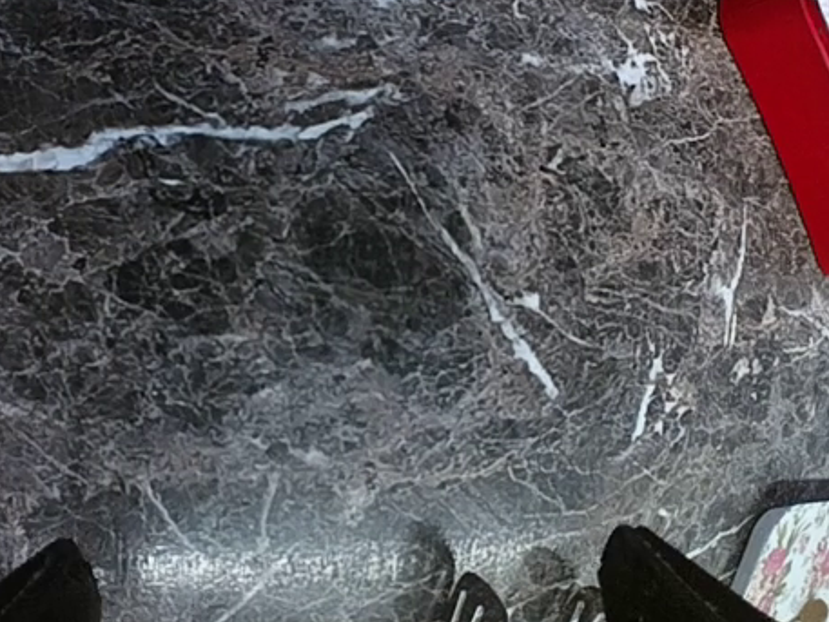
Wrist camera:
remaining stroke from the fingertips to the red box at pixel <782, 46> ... 19 centimeters
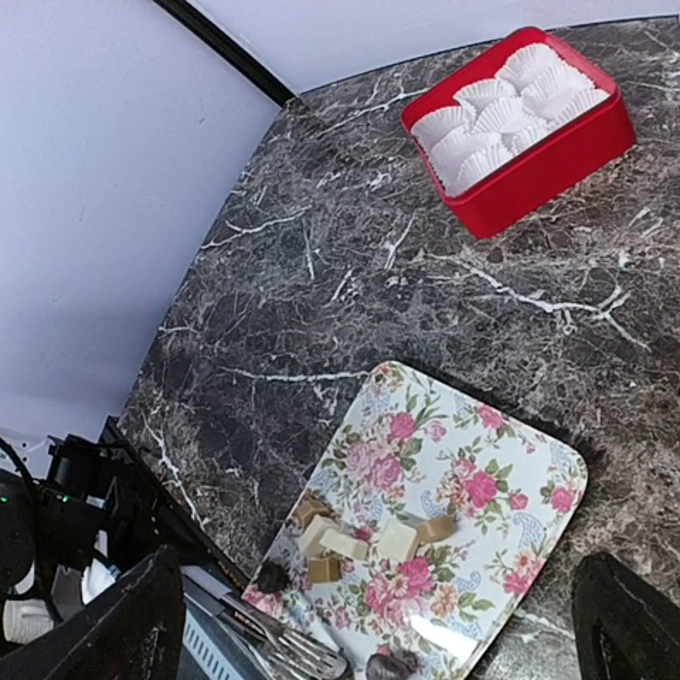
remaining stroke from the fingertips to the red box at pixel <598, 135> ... 32 centimeters
